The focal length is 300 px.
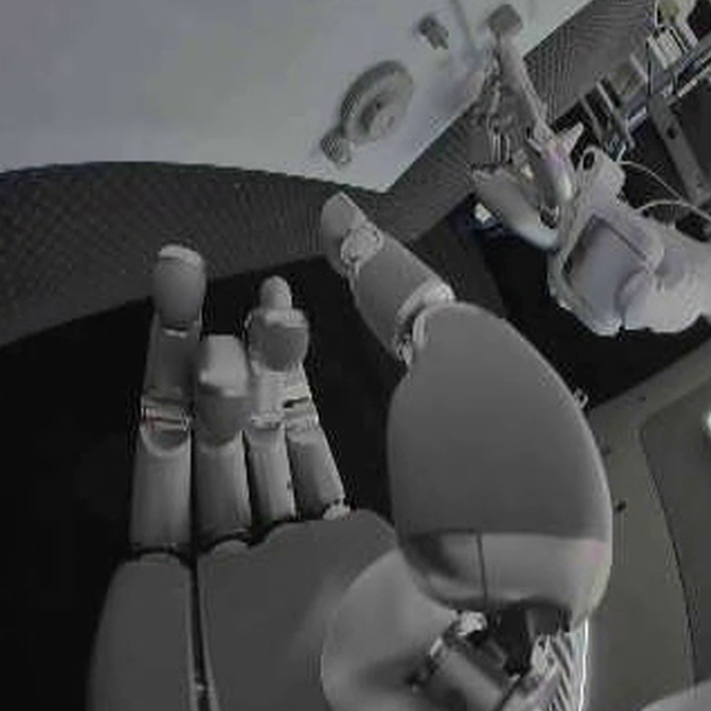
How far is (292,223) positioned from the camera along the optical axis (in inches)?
11.47

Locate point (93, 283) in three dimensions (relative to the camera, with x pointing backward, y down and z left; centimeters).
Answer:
(-16.4, -3.9, 18.7)

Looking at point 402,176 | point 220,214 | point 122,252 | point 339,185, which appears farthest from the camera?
point 402,176

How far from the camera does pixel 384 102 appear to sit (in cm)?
17.9

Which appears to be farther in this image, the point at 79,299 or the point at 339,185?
the point at 339,185

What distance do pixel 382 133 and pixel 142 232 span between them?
0.182 m

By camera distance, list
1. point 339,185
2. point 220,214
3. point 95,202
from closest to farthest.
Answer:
point 95,202, point 220,214, point 339,185

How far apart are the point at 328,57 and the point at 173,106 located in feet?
0.288

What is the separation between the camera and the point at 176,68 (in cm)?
9.4

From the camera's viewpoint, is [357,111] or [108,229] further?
[357,111]

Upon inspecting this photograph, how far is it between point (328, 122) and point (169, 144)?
0.362ft

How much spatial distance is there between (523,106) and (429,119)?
10.6 centimetres

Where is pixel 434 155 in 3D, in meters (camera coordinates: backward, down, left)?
(-0.352, -0.207, -0.103)

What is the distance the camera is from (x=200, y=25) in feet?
0.279

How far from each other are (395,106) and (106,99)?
0.180 metres

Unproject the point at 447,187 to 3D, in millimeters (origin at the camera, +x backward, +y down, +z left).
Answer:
(-502, -244, -168)

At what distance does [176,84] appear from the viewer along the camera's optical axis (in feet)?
0.330

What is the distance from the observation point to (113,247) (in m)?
0.156

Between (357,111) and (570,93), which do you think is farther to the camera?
(570,93)

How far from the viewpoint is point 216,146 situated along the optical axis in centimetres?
14.9

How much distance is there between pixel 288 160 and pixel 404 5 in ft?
0.385

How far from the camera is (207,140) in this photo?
140 mm

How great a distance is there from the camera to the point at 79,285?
15.6 centimetres
